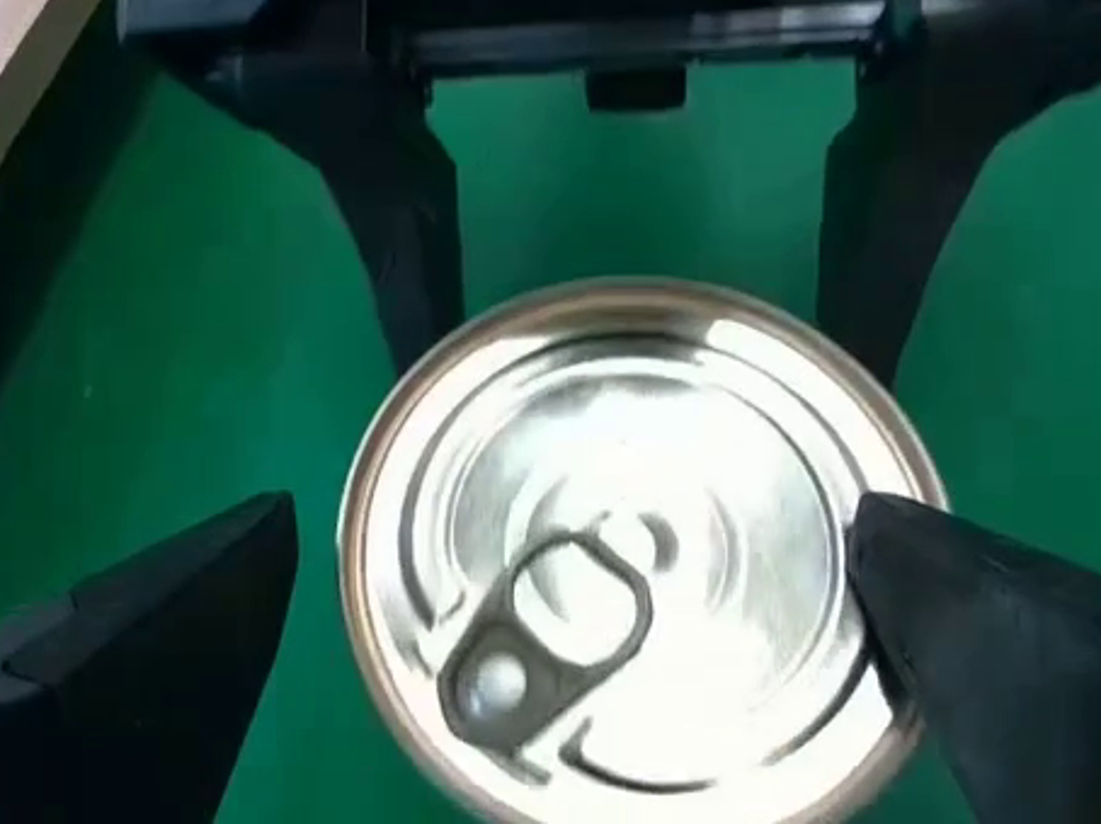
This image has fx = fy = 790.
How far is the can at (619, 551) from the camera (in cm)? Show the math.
Physical size ≈ 7.2 cm
Endpoints: (340, 551), (845, 551)
Size in pixels = 845 − 340 = 505 px
Depth = focal length × physical size ÷ size in pixels = 790 × 7.2 ÷ 505 = 11.3 cm
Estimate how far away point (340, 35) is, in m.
0.114
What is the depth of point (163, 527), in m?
0.156
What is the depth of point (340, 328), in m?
0.175
